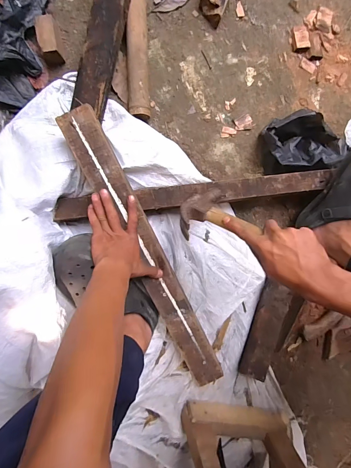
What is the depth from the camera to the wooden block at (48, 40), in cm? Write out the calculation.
Edge pixels: (43, 14), (55, 67)
Actual span parallel to the image plane: about 11.2 cm
Span in the image = sqrt((55 - 43)^2 + (67 - 14)^2) = 54 px
Focal length: about 280 px
Distance = focal length * actual span / span in the image = 280 * 11.2 / 54 = 58.1 cm
